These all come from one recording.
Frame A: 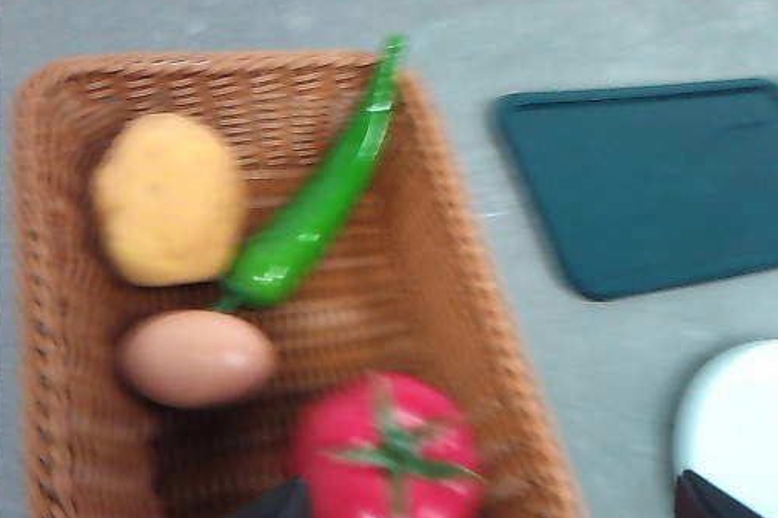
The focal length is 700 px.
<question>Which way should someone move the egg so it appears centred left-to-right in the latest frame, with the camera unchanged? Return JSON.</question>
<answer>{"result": "right"}</answer>
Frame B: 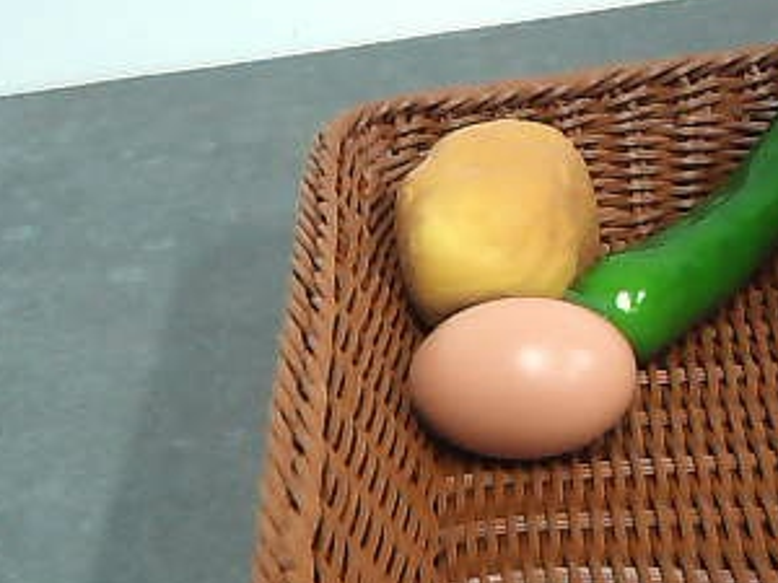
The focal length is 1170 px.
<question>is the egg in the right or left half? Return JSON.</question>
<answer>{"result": "right"}</answer>
